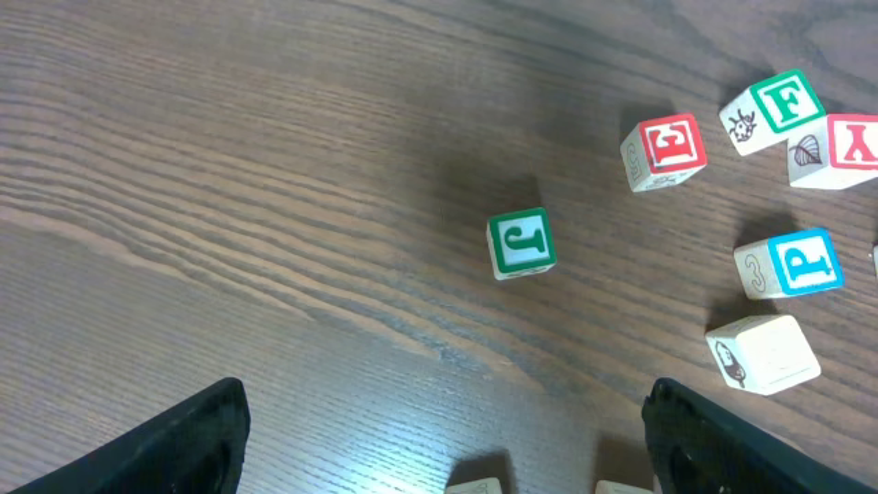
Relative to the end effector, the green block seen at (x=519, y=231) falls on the right.
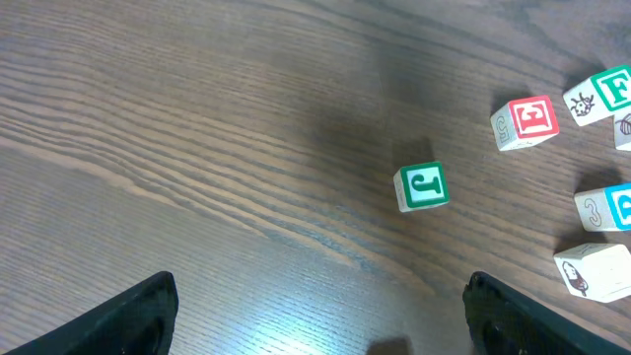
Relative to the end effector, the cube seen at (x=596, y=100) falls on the right.
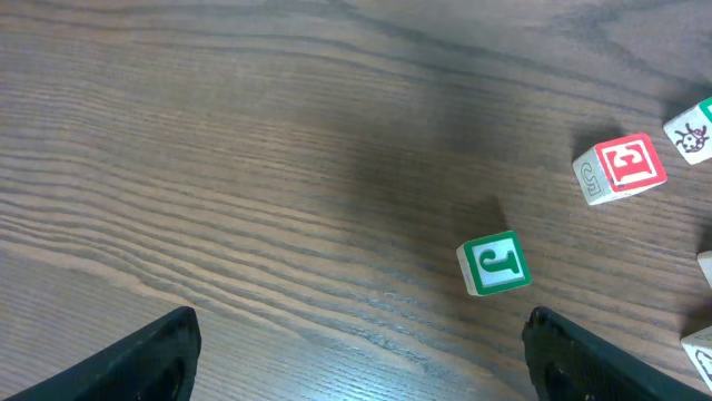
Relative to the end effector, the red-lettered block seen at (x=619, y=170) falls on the right.
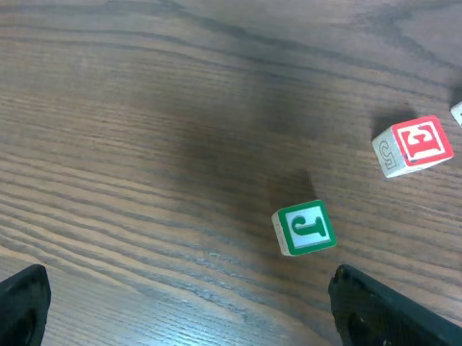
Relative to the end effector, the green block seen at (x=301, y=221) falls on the right.
